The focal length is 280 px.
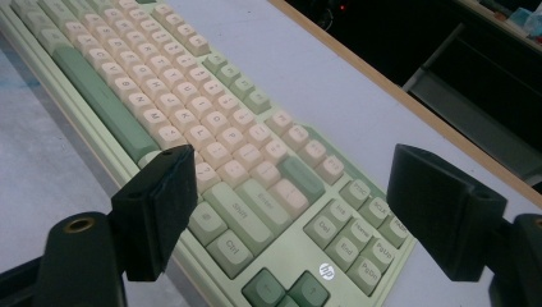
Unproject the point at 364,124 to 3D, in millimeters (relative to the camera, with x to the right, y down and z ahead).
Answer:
(117, -35, 344)

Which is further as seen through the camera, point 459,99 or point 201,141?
point 459,99

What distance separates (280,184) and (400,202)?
10.7 cm

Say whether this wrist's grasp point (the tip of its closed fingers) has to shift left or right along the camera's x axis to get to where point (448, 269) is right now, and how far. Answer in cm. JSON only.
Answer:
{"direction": "right", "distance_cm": 3.9}

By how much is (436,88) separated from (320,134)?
1.542 m

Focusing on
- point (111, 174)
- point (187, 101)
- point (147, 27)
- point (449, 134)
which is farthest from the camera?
point (449, 134)

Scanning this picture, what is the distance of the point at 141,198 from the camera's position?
65 millimetres

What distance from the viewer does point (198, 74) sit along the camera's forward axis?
0.775 feet

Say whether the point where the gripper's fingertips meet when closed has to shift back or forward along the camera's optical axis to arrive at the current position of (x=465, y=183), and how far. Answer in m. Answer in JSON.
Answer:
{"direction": "back", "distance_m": 0.042}

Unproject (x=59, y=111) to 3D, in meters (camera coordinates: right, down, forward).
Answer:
(-0.158, -0.031, 0.207)

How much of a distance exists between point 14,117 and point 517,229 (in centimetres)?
27.0

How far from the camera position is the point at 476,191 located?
6.9 centimetres

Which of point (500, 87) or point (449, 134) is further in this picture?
point (500, 87)

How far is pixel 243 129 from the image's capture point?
0.218m

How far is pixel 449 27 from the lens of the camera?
135.1 cm

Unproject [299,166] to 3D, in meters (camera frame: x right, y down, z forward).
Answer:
(0.022, 0.010, 0.208)

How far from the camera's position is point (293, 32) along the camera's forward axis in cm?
44.3

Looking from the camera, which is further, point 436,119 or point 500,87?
point 500,87

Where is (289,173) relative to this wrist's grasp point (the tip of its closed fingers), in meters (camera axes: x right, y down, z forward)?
(0.005, 0.008, 0.090)

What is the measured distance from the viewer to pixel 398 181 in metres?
0.096

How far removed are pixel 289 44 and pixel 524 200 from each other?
15.08 inches

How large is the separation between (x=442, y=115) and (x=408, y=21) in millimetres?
547

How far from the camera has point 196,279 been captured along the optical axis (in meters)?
0.155

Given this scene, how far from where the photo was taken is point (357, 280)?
17.4cm

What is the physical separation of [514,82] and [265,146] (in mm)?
1575

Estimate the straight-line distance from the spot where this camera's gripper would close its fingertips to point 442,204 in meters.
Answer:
0.053

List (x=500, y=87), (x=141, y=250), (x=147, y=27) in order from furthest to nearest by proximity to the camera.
(x=500, y=87)
(x=147, y=27)
(x=141, y=250)
